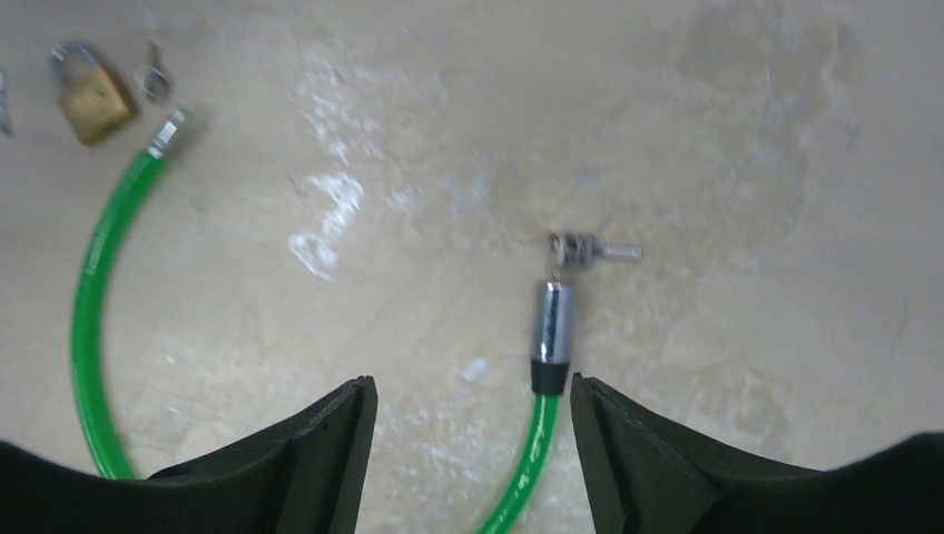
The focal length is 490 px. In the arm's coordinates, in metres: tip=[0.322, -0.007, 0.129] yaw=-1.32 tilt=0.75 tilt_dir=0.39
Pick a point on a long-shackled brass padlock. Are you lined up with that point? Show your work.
Long-shackled brass padlock: at (96, 105)
Spot straight below the gripper: (501, 340)
Gap right in the picture ~ -0.233 m
Gap up in the picture ~ 0.135 m
Picture right, in the arm's axes = (cos(yaw), sin(yaw)) = (cos(-1.32), sin(-1.32)) = (0.248, -0.969)
Picture up, in the arm's axes = (-sin(yaw), cos(yaw)) = (0.969, 0.248)
Move = gap right * picture right + gap up * picture up = -0.233 * (0.248, -0.969) + 0.135 * (0.969, 0.248) = (0.073, 0.259) m
Goal = tip + move = (0.322, -0.007) + (0.073, 0.259) = (0.395, 0.252) m
Distance to move = sqrt(0.073**2 + 0.259**2) = 0.269 m
Lined up (within 0.02 m)? 0.269 >= 0.02, so no
